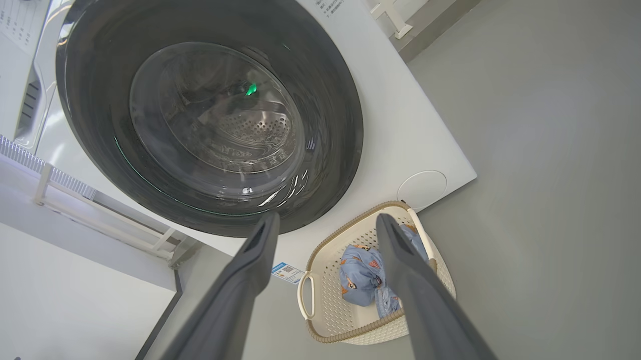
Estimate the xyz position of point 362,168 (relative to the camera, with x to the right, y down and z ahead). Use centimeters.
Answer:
(8.1, -1.9, 47.6)

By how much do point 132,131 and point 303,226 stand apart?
35.0cm

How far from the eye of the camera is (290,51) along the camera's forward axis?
1.023 ft

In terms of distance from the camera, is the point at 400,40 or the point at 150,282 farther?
the point at 150,282

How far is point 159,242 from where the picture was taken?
5.442 ft

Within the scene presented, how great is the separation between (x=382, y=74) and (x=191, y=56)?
0.912 feet

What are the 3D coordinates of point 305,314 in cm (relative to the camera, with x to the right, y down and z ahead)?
(-2.7, 25.9, 47.2)

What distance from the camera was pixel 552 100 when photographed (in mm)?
496

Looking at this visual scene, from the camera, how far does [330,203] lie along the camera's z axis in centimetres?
47.4

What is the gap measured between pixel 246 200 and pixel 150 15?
327 mm

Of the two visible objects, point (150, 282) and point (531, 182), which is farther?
point (150, 282)

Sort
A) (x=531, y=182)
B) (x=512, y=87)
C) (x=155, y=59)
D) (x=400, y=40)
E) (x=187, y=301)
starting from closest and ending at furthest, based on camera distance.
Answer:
1. (x=155, y=59)
2. (x=531, y=182)
3. (x=512, y=87)
4. (x=400, y=40)
5. (x=187, y=301)

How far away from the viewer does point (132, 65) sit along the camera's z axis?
33.9cm

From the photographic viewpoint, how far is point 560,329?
31.3 cm

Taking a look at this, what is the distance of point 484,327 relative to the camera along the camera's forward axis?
377mm

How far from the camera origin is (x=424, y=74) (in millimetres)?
907

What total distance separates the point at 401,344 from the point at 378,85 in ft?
1.497

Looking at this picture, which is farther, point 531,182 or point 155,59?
point 531,182

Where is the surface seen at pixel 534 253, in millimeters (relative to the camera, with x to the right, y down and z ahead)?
(337, 118, 382)

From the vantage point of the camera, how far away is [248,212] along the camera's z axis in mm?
504

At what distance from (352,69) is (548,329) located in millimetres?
451

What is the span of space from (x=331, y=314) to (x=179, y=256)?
1.531 meters

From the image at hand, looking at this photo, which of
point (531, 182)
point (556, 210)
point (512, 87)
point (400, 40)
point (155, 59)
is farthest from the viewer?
point (400, 40)
